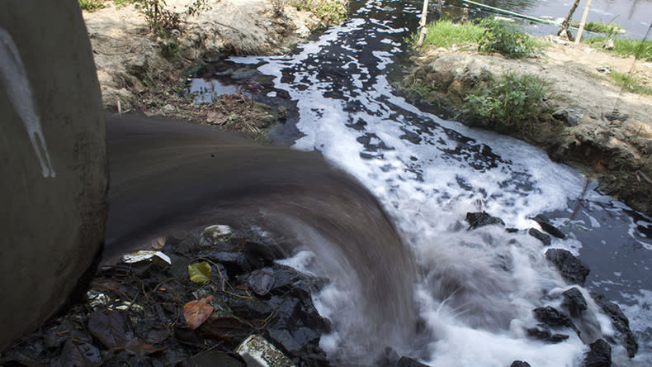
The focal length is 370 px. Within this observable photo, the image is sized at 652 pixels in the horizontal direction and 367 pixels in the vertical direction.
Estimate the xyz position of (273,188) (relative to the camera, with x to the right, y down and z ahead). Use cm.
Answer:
(-56, 6, 396)

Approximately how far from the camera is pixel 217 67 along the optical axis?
24.4ft

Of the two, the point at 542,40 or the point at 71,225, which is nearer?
the point at 71,225

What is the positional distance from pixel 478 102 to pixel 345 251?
4113 mm

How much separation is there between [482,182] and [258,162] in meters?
3.04

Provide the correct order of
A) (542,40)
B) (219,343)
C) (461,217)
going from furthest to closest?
(542,40) > (461,217) > (219,343)

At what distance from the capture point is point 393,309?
306 cm

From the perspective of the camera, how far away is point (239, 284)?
8.19 ft

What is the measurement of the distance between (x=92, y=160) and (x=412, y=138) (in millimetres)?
4895

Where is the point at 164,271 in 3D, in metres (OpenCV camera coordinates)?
(-1.05, 0.57, 2.40)

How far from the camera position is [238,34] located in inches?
326

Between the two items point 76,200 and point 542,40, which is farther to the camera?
point 542,40

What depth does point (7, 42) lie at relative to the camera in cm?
130

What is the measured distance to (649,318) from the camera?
327 centimetres

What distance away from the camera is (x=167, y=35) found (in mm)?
6762

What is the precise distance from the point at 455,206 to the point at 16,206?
4227 mm

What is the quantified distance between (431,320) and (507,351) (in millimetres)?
599

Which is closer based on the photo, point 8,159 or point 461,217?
point 8,159

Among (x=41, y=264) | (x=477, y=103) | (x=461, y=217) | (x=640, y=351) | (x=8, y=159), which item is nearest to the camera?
(x=8, y=159)

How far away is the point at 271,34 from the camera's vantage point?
9.16 metres

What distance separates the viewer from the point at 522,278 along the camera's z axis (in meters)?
3.55

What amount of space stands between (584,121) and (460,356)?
4.28 meters

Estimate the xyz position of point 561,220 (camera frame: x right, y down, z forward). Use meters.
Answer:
(2.86, 0.45, 4.46)
